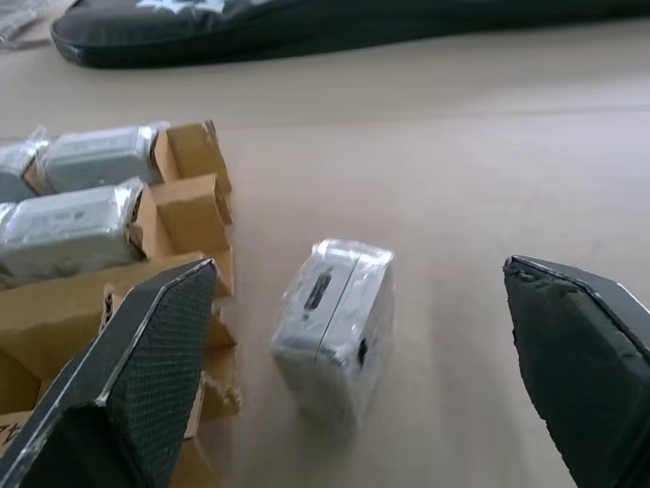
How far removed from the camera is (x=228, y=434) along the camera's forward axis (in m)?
0.124

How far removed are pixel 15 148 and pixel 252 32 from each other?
20.5cm

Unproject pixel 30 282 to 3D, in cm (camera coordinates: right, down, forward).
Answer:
(-9.9, 1.3, 13.5)

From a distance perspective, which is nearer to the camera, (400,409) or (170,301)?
(170,301)

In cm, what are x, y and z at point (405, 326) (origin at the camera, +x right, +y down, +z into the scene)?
(3.1, 3.0, 14.5)

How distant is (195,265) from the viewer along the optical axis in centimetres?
9.3

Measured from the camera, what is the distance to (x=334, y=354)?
3.96 inches

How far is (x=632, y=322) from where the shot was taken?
0.207 ft

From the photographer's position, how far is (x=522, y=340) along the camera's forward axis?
89 mm

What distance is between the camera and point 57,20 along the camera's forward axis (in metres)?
0.374

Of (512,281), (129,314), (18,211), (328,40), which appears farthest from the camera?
(328,40)

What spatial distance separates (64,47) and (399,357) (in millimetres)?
402

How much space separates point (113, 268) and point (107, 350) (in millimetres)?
84

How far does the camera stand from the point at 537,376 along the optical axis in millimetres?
82

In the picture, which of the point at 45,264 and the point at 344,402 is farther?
the point at 45,264

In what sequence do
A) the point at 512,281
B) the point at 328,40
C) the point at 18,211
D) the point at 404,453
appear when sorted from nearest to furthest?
1. the point at 512,281
2. the point at 404,453
3. the point at 18,211
4. the point at 328,40

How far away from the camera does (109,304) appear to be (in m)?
0.119

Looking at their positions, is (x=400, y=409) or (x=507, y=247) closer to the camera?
(x=400, y=409)

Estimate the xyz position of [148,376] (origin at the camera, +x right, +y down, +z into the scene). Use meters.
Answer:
(-0.028, 0.022, 0.064)

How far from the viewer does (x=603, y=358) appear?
0.206 feet

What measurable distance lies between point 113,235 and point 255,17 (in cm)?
24.8

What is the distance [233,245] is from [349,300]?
3.56 inches

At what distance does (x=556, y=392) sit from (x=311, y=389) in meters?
0.062
